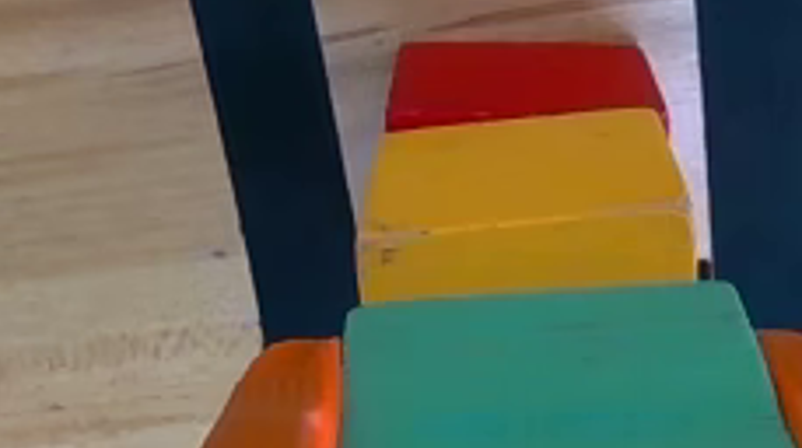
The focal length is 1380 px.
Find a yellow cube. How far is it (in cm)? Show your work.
Location: (558, 197)
Opposite edges: (365, 215), (683, 193)
Size in pixels = sqrt((683 - 365)**2 + (215 - 193)**2) = 319 px
True size ~ 3.5 cm
Depth = focal length * true size / size in pixels = 1380 * 3.5 / 319 = 15.1 cm
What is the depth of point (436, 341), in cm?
13.2
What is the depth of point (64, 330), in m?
0.250
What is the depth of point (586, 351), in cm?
13.0
